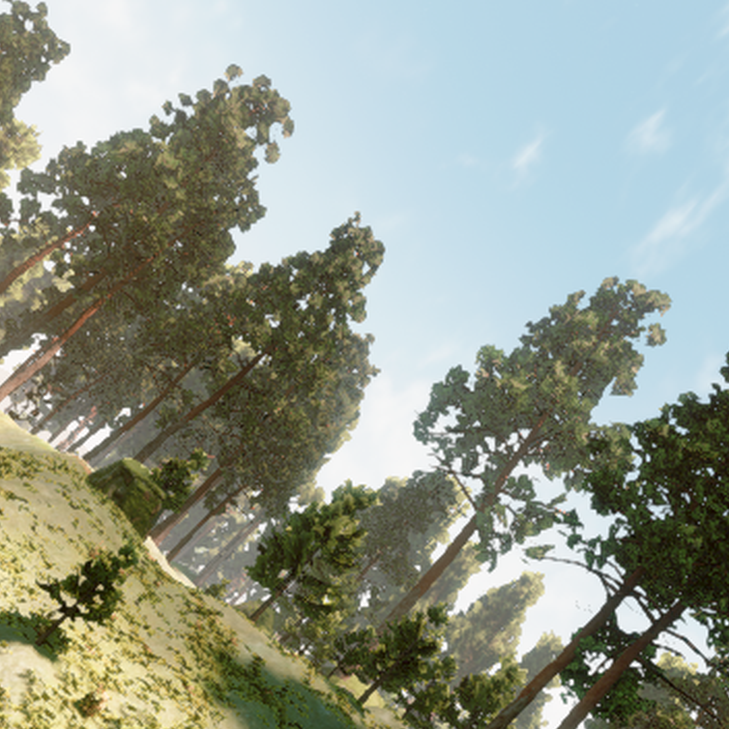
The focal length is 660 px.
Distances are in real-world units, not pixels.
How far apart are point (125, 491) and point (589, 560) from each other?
79.8ft

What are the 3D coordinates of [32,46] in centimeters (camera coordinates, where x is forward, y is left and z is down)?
(6513, 3134, -2898)

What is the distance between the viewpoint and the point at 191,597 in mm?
27953

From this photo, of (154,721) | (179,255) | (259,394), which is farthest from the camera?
(179,255)

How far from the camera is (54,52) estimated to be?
6754 cm

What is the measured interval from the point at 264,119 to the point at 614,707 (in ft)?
204

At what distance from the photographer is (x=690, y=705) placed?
54.3 m

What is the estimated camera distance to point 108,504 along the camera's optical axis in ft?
102

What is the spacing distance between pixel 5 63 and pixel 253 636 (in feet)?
196

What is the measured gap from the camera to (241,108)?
68.0 m

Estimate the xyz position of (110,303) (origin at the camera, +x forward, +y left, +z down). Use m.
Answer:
(58.59, 22.68, -5.14)

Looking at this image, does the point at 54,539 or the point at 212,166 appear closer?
the point at 54,539

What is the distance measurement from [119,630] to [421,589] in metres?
47.6

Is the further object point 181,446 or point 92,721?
point 181,446

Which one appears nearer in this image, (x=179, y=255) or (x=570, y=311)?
(x=179, y=255)

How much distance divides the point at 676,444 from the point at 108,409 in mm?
59045

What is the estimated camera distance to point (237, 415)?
64606 millimetres

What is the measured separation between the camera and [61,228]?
243 feet

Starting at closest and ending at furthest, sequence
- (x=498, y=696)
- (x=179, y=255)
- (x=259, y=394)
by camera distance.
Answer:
(x=498, y=696) < (x=259, y=394) < (x=179, y=255)

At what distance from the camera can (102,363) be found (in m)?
68.6

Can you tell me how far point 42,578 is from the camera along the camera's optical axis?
70.1 ft

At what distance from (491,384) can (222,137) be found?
117ft

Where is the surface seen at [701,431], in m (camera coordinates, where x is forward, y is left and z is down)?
(25.03, -11.95, 2.64)
